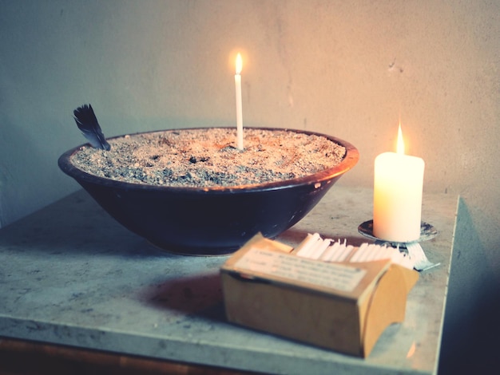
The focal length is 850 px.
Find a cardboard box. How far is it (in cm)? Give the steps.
Position in the image: (313, 297)
Edge pixels: (222, 282), (404, 309)
Apparent size = √((404 − 222)² + (309 − 282)²) = 184 px
Physical size ≈ 19.4 cm
Depth = focal length × physical size / apparent size = 850 × 19.4 / 184 = 89.6 cm
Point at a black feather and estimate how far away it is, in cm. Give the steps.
Position in the image: (90, 127)
Edge pixels: (78, 107), (104, 149)
Apparent size = √((104 − 78)² + (149 − 107)²) = 49 px
Physical size ≈ 7.0 cm
Depth = focal length × physical size / apparent size = 850 × 7.0 / 49 = 121.4 cm
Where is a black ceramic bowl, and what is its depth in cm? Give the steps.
Position in the image: (209, 207)
Edge pixels: (106, 210), (355, 162)
Apparent size = √((355 − 106)² + (210 − 162)²) = 254 px
Physical size ≈ 30.8 cm
Depth = focal length × physical size / apparent size = 850 × 30.8 / 254 = 103.1 cm
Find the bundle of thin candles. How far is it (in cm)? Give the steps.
Position in the image: (348, 252)
Edge pixels: (295, 247), (414, 262)
Apparent size = √((414 − 295)² + (262 − 247)²) = 120 px
Physical size ≈ 13.6 cm
Depth = focal length × physical size / apparent size = 850 × 13.6 / 120 = 96.3 cm
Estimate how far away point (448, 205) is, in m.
1.298
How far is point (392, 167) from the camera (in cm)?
105.1
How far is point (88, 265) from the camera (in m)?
1.109
